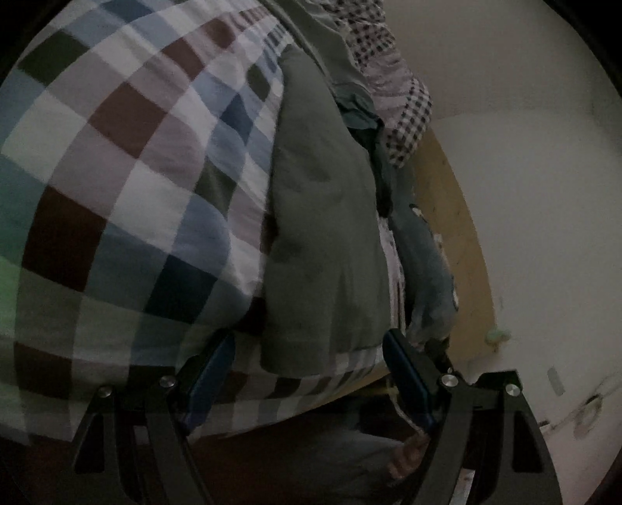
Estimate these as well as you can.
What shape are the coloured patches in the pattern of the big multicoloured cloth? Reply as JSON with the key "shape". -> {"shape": "square"}
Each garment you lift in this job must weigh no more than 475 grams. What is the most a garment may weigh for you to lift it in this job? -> A garment may weigh at most 475 grams.
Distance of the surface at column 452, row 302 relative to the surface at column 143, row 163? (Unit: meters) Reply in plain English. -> roughly 0.801 meters
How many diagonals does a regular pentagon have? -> A regular pentagon has five diagonals.
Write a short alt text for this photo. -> Laundry on a bed, seen past gripper jaws
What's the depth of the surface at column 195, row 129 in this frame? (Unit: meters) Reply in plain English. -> The surface at column 195, row 129 sits about 0.083 meters away.
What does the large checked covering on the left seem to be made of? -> It seems to be made of woven fabric, such as cotton.
